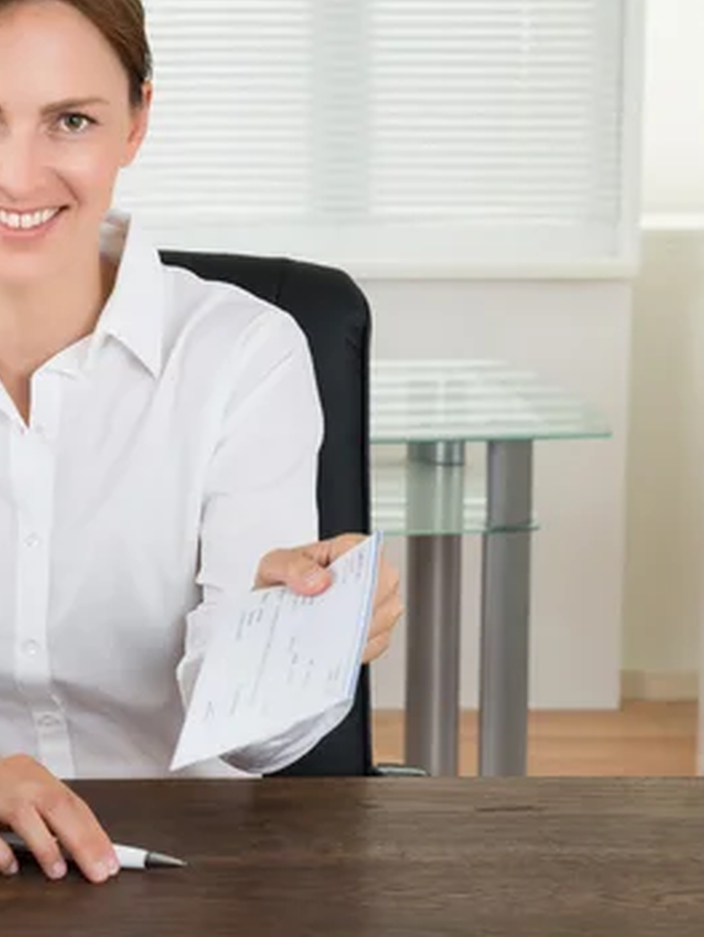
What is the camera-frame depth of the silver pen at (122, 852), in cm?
139.8
